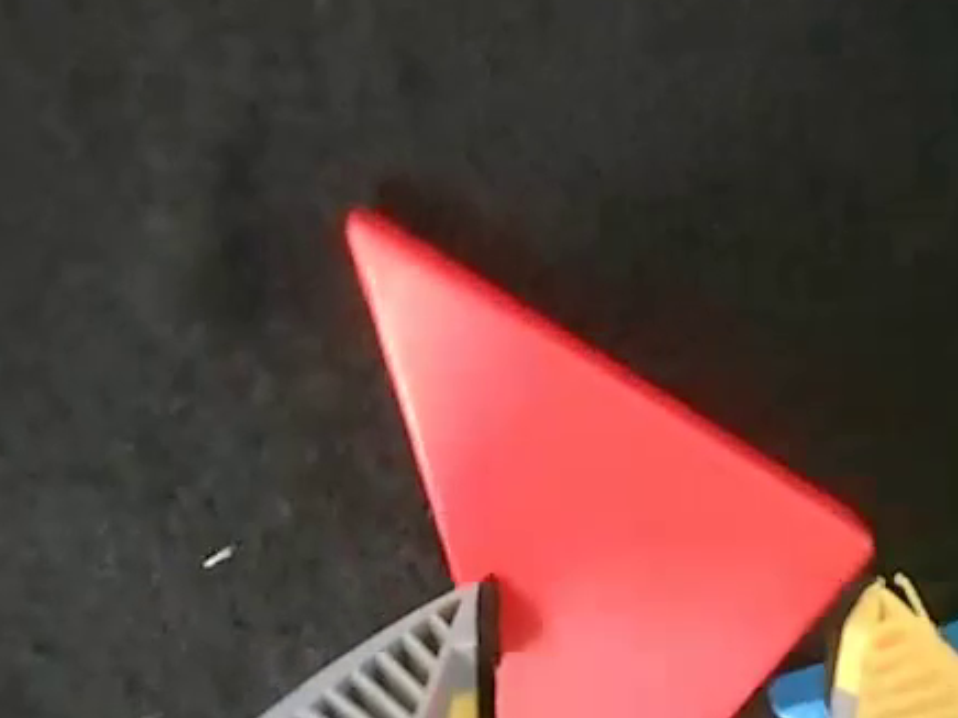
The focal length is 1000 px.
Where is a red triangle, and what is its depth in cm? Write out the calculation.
Pixel: (660, 558)
Edges: (448, 559), (768, 461)
Apparent span = √((768 − 448)² + (559 − 461)²) = 335 px
Physical span ≈ 3.7 cm
Depth = focal length × physical span / apparent span = 1000 × 3.7 / 335 = 11.0 cm
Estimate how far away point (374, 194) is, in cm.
10.2
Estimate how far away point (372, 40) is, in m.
0.097
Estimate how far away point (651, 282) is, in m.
0.105
